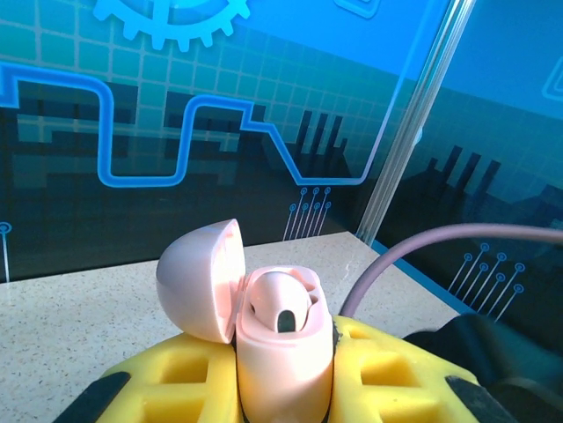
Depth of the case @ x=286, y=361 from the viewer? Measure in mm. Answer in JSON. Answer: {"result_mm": 61}
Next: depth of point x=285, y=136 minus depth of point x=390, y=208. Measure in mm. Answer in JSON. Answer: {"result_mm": -254}
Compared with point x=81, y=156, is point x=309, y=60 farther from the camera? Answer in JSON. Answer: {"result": true}
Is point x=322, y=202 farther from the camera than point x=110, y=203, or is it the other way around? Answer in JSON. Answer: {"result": "point x=322, y=202"}
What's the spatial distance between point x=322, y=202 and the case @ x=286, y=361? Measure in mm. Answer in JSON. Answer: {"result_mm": 755}
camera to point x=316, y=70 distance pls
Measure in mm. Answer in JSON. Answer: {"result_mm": 620}
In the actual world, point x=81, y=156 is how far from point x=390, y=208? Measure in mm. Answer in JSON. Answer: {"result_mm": 717}
